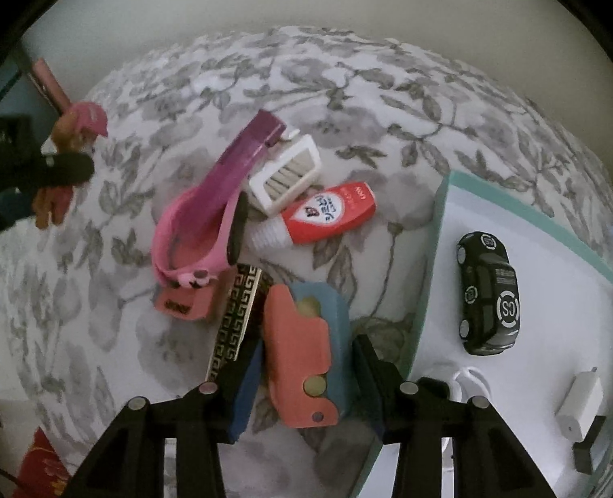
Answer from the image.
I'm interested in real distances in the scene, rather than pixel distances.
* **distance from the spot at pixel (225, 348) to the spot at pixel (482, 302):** 0.134 m.
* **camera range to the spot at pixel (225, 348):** 0.111 m.
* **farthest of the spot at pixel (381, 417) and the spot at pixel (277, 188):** The spot at pixel (277, 188).
